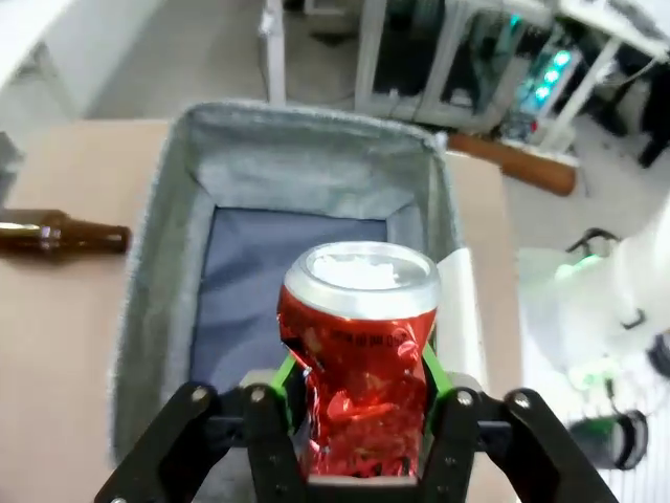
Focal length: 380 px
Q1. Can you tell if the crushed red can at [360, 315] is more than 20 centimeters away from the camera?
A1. no

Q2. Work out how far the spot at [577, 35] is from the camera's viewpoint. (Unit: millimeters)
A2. 1014 millimeters

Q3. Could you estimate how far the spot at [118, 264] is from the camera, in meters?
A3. 0.326 meters

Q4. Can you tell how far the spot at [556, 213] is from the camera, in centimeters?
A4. 140.1 centimeters

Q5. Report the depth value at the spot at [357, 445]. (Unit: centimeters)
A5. 11.9 centimeters

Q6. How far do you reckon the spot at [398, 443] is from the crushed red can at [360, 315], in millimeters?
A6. 51 millimeters

